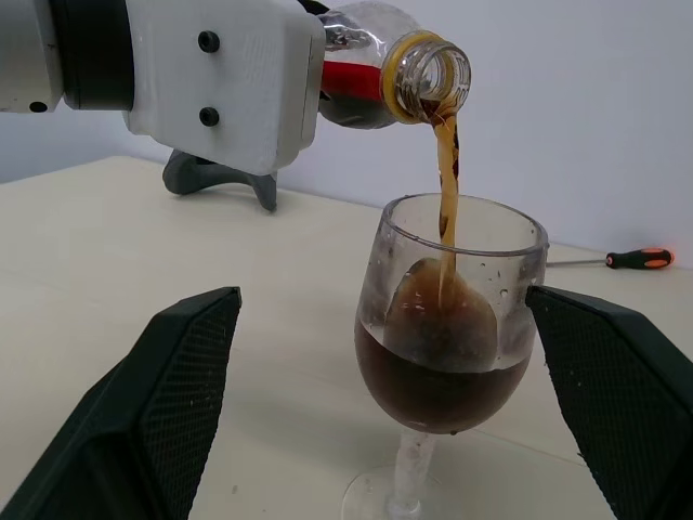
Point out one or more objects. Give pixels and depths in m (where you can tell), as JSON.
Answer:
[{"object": "drink", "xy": [446, 184], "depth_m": 0.170}, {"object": "bottle", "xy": [368, 55], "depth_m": 0.146}, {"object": "wine glass", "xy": [449, 326]}]

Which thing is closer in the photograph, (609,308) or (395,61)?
(609,308)

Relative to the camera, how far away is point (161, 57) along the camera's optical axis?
12.0 cm

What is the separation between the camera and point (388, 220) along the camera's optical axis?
154mm

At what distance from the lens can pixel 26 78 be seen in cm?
12.5

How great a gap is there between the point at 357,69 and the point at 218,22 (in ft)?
0.176

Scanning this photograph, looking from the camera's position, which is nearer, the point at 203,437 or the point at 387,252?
the point at 203,437

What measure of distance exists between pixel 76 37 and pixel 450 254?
0.437 ft

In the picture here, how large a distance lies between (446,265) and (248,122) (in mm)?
77

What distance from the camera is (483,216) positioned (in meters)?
0.179

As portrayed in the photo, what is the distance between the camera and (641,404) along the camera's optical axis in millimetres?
65

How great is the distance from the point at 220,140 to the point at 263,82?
2.1cm

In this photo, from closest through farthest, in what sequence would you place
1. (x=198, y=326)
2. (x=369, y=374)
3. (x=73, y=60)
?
(x=198, y=326) → (x=73, y=60) → (x=369, y=374)

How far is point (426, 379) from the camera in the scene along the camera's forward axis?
158 millimetres

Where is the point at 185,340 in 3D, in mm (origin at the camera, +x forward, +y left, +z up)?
(70, 26, -13)

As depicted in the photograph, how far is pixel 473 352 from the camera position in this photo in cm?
15.3

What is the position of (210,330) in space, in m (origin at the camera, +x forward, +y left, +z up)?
(0.081, 0.025, -0.013)

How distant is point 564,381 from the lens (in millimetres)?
88
